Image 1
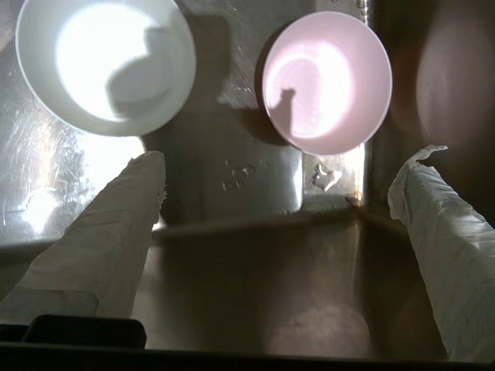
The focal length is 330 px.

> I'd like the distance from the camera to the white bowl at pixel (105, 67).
28.6 cm
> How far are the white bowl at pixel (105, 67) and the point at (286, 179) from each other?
19.3 cm
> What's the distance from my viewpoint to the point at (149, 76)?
29.5 cm
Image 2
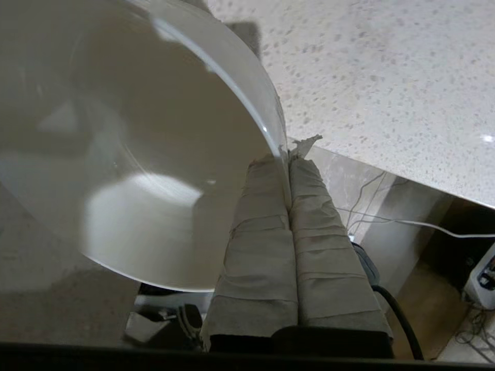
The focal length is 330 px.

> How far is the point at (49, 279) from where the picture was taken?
20.1 cm
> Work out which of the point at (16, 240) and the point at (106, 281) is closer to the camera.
the point at (16, 240)
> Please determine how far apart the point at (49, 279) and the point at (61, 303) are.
2.0 cm
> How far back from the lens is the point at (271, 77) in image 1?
31.5 cm
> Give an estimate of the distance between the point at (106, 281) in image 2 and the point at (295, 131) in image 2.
15.8 cm
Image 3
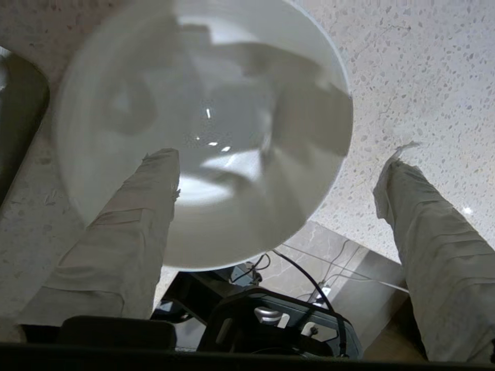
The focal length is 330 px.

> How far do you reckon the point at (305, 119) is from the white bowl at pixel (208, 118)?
5.4 cm
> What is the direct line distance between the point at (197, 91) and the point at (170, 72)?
1.7 cm
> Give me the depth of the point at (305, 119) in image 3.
18.4 cm
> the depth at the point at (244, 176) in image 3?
20.0 cm
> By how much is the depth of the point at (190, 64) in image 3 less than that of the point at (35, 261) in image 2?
2.9 cm
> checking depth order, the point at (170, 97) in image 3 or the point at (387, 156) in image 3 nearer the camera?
the point at (170, 97) in image 3
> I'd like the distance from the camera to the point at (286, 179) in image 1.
33.1 cm
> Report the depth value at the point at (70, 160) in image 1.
28.9 cm
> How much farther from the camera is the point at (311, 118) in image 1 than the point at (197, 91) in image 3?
15.6 cm
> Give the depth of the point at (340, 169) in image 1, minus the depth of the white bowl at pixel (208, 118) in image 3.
16.1 cm
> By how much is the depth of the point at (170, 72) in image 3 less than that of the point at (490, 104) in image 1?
8.1 cm
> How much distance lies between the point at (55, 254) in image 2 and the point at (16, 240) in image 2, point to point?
2.2 cm
